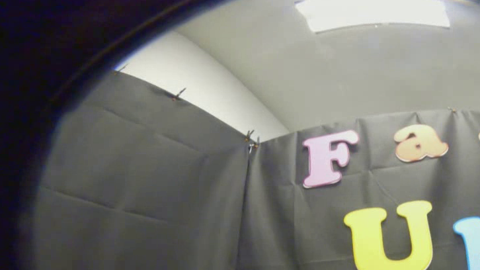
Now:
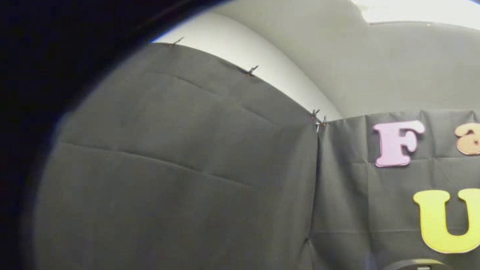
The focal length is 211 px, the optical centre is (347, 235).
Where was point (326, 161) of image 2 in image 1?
[255, 185]
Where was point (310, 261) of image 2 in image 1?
out of view
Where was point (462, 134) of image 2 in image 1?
[402, 139]
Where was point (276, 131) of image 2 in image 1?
[198, 157]
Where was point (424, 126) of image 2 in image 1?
[358, 136]
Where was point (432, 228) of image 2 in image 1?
[367, 254]
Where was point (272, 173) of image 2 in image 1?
[190, 203]
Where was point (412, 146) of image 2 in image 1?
[343, 160]
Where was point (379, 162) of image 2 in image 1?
[306, 182]
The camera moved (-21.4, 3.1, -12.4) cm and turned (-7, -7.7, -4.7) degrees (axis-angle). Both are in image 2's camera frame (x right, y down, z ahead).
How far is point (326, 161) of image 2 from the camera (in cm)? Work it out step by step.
Match in image 1: (255, 185)
Lens distortion: too large to triangulate
Estimated depth ~ 121.8 cm
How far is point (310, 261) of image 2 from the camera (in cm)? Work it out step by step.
Match in image 1: out of view, so can't triangulate
Estimated depth ~ 110.6 cm
